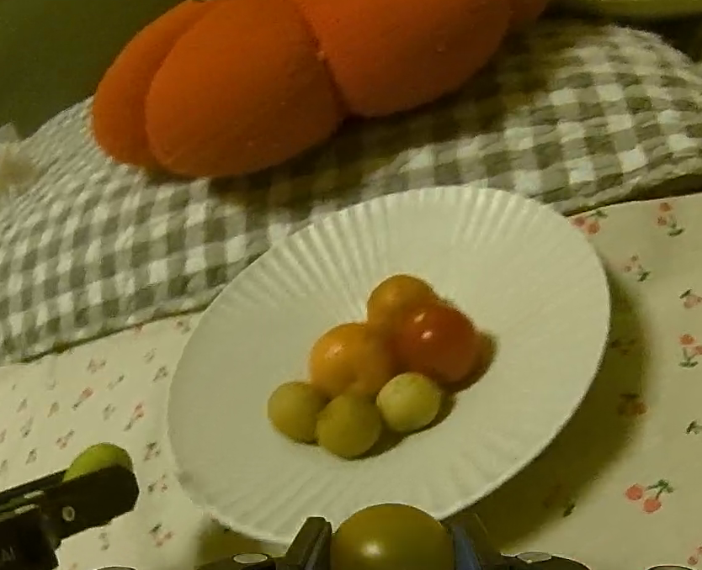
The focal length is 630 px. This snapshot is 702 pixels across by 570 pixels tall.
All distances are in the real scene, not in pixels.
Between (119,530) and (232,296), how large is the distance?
143 mm

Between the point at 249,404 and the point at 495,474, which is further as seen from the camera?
the point at 249,404

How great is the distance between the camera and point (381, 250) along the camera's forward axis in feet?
1.15

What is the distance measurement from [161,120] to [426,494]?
0.922 ft

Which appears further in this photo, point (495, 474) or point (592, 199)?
point (592, 199)

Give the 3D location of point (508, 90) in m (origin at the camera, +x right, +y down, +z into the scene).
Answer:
(0.099, -0.129, 0.387)

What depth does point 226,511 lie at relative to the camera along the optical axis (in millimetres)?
234

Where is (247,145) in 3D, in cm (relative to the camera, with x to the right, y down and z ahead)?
(-6.2, -8.4, 36.8)

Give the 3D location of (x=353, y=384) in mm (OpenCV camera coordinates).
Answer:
(1, 44, 273)

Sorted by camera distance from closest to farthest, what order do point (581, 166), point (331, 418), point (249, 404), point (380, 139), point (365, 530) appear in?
point (365, 530)
point (331, 418)
point (249, 404)
point (581, 166)
point (380, 139)

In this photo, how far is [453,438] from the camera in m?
0.25

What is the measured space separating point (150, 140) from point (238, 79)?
77mm

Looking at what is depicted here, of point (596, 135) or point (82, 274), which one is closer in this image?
point (596, 135)

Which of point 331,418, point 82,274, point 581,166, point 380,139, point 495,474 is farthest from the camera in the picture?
point 82,274

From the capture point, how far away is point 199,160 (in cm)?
37.9

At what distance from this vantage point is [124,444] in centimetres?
34.4

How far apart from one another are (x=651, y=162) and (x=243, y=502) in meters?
0.26

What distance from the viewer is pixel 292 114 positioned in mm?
356

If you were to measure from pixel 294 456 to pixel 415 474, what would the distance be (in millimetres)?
63

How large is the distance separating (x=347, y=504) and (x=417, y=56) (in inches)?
9.65

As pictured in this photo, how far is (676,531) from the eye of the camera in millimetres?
194

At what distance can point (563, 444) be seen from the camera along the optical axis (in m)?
0.24

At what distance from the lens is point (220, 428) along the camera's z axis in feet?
0.94
